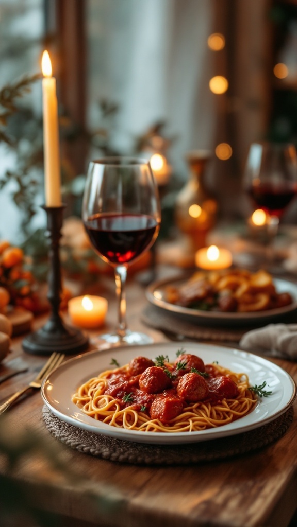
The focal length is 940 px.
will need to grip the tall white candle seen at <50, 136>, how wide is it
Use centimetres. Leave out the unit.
1.9
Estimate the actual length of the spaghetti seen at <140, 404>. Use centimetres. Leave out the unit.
18.7
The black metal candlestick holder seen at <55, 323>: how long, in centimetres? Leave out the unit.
18.4
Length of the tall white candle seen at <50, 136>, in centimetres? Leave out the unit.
19.4
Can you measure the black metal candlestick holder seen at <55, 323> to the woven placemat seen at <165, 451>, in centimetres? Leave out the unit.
34.3
